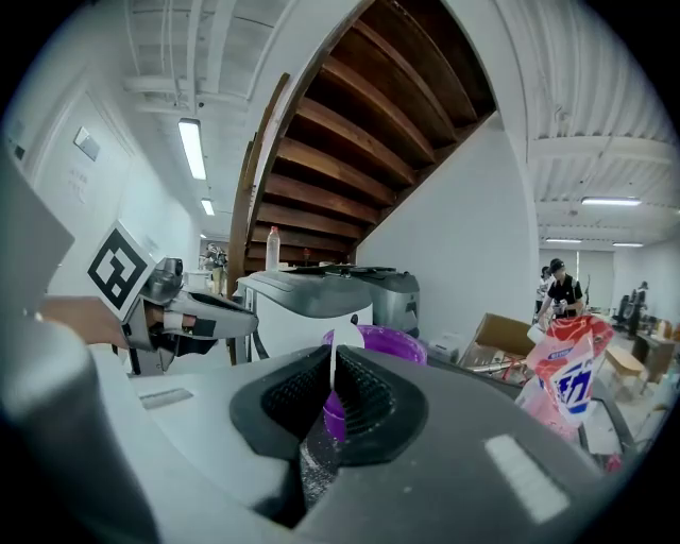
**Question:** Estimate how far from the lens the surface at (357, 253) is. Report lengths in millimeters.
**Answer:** Around 1892 millimeters.

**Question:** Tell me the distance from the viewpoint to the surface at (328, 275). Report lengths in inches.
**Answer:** Around 24.6 inches.

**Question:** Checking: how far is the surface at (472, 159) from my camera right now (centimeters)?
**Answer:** Around 89.2 centimeters.

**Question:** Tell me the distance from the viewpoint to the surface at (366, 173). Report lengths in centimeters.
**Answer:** Around 119.7 centimeters.

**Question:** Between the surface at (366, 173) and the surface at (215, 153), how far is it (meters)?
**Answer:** Around 2.101 meters.

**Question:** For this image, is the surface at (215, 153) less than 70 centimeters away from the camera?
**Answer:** No.

